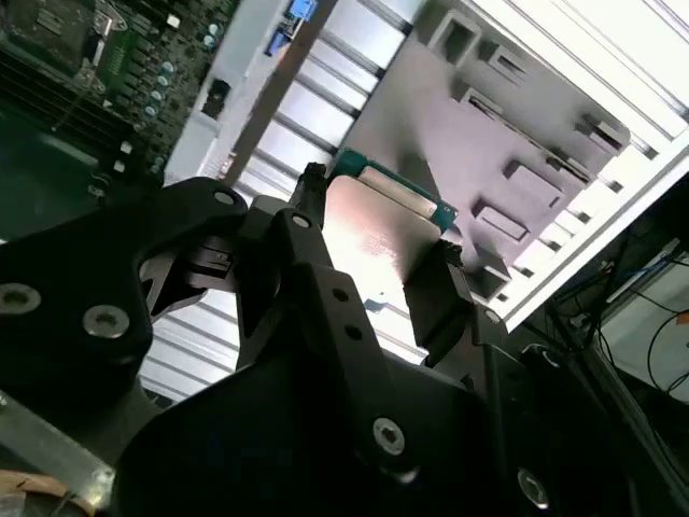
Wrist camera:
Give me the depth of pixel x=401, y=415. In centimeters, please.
Around 6.7 centimeters
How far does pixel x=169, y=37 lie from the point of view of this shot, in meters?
Around 0.331 meters
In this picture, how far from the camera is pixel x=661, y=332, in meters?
Around 1.386 meters
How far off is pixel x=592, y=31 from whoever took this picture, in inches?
Around 13.3 inches
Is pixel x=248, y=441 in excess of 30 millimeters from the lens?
Yes
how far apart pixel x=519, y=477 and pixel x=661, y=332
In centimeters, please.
Around 168.0 centimeters
